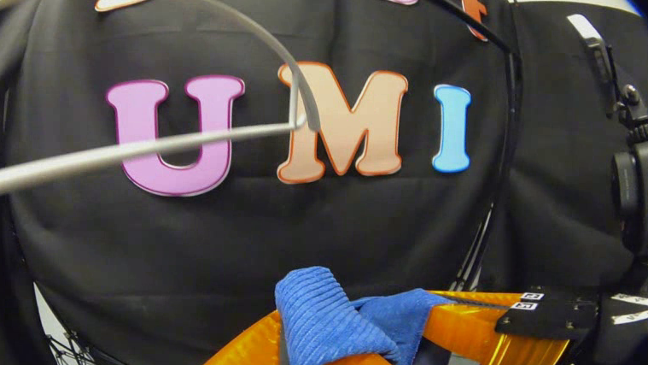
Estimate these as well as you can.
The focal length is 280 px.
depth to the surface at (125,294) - 20 in
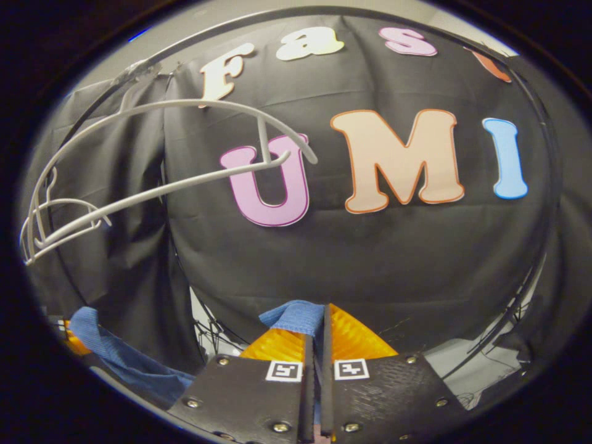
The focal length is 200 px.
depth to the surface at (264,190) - 23 in
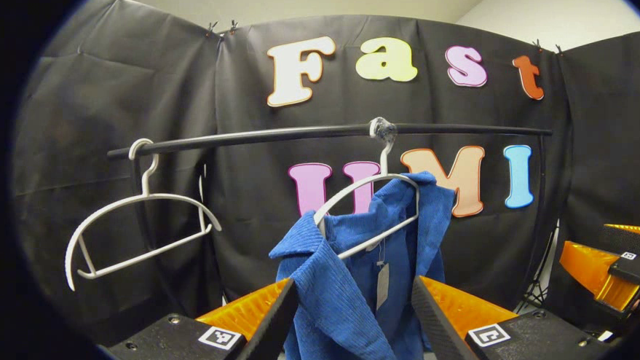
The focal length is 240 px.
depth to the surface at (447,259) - 28 in
